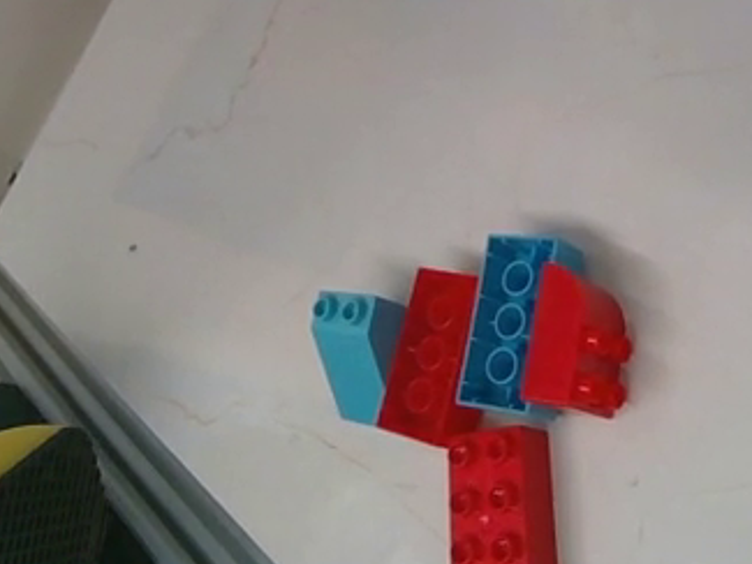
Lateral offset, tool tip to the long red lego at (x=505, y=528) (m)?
It's 0.008m to the right.
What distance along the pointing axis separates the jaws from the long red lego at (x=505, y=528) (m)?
0.146m forward.
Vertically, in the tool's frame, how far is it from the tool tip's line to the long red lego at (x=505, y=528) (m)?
Target offset 0.178m down.
